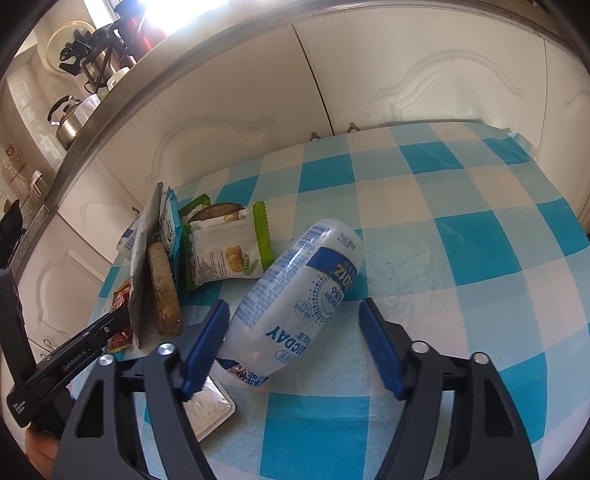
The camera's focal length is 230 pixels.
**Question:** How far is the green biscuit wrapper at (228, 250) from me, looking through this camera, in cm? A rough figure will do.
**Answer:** About 15 cm.

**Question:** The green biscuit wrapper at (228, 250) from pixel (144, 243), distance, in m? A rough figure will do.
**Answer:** Roughly 0.07 m in a straight line.

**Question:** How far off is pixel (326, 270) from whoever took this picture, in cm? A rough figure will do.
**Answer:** 11 cm from the camera.

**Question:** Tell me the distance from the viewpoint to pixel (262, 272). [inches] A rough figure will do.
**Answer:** Close to 6 in.

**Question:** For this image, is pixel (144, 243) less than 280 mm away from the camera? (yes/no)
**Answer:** yes

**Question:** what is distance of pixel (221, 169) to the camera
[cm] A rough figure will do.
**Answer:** The depth is 33 cm.

